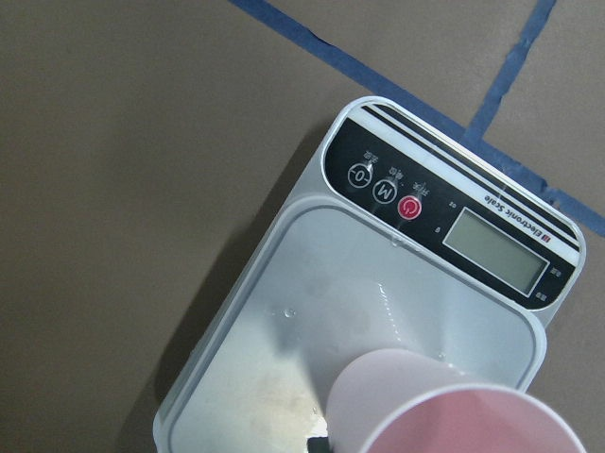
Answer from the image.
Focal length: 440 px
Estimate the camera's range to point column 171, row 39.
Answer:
Around 216 mm.
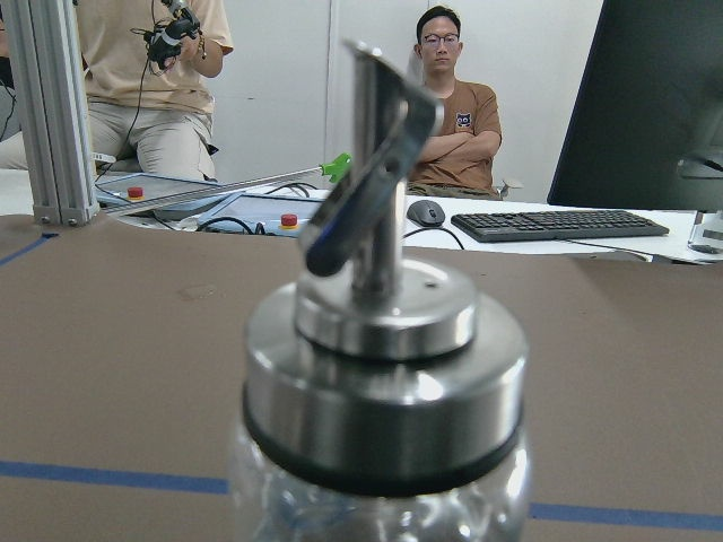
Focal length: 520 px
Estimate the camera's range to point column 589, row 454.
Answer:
Around 312 mm.
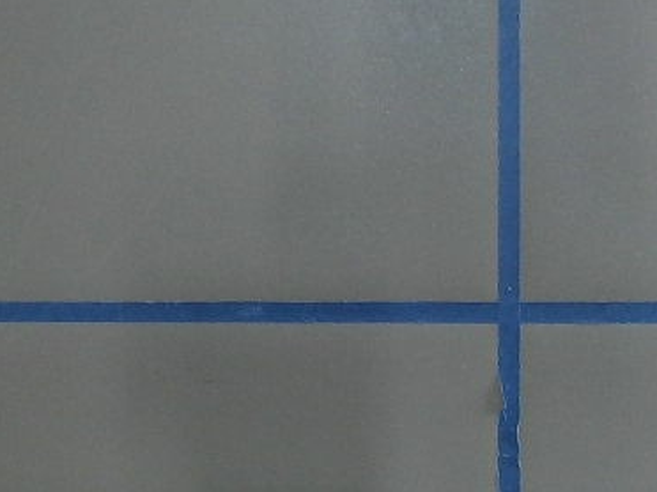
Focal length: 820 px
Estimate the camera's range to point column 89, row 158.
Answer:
Around 414 mm.
